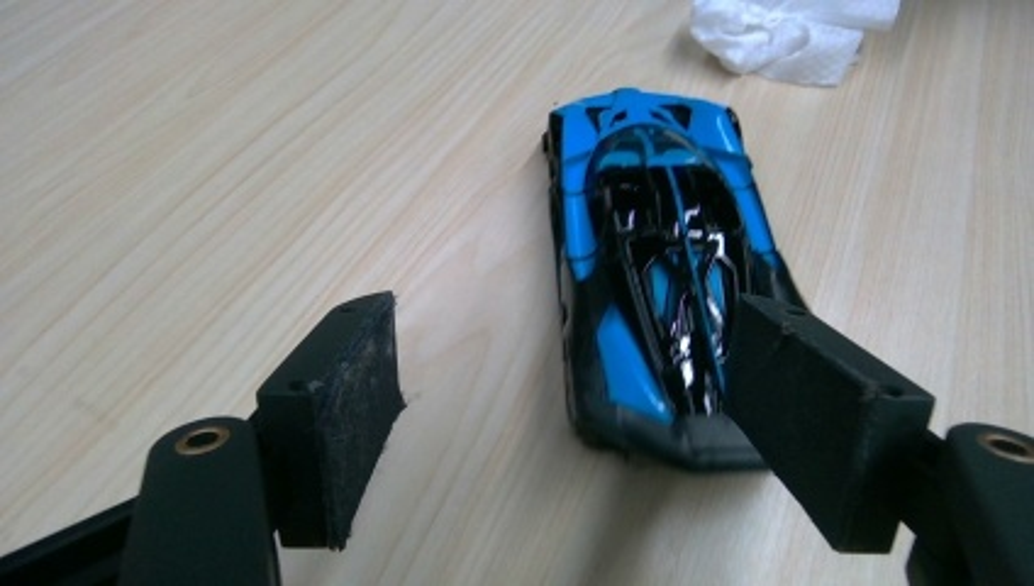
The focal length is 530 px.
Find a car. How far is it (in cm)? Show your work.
Position in the image: (666, 250)
Edge pixels: (560, 290), (786, 269)
Span in the image = √((786 - 560)² + (290 - 269)²) = 227 px
Physical span ≈ 6.1 cm
Distance = focal length × physical span / span in the image = 530 × 6.1 / 227 = 14.2 cm
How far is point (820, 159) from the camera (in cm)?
20.4
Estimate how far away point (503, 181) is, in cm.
20.5
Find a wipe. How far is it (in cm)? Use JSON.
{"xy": [791, 40], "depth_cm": 22.3}
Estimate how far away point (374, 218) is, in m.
0.198
